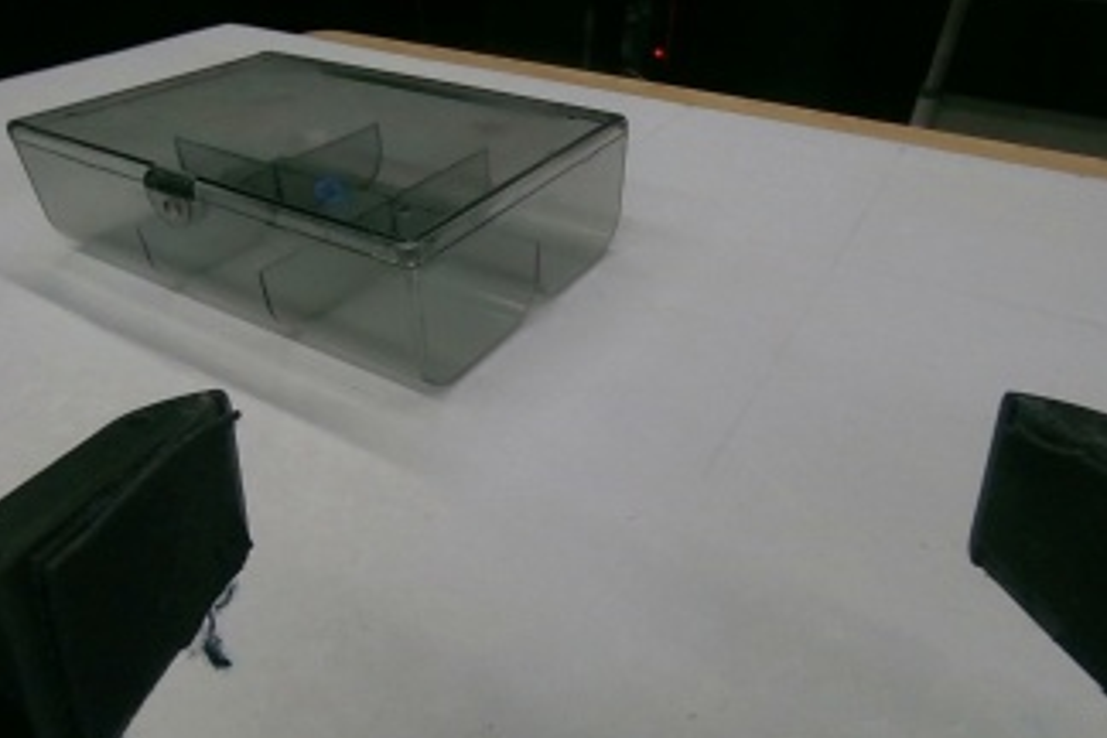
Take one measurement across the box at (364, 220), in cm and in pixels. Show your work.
True size ≈ 20.4 cm
Endpoints: (23, 159), (594, 262)
Apparent size = √((594 - 23)² + (262 - 159)²) = 580 px
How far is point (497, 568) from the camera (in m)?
0.166
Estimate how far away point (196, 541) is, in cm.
7.8
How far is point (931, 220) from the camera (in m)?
0.317
